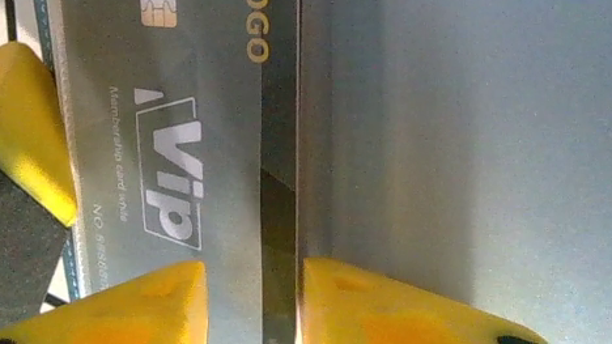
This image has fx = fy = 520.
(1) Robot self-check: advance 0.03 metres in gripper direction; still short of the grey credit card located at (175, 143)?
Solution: No.
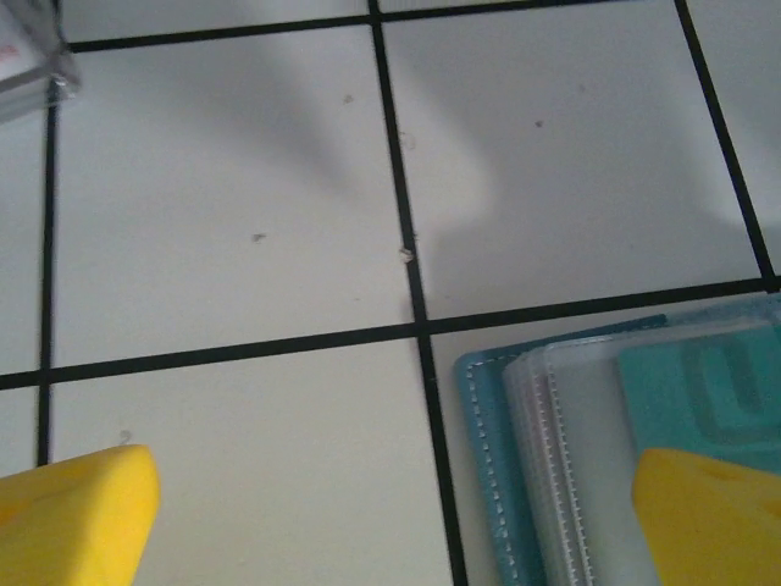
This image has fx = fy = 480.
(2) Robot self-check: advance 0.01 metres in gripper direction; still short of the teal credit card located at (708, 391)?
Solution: Yes.
